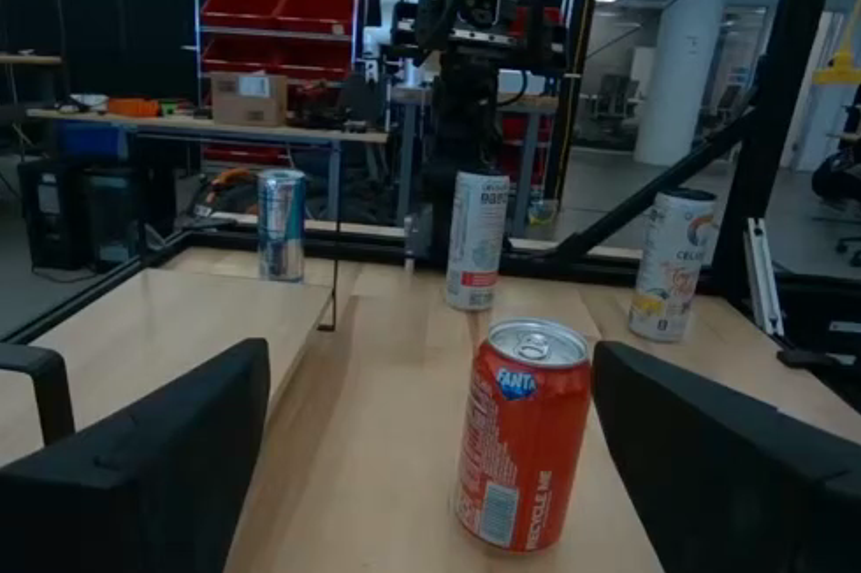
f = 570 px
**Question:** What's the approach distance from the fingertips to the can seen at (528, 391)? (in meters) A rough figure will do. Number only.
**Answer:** 0.15

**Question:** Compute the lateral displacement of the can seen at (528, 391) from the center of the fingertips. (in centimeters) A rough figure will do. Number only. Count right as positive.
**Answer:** 6

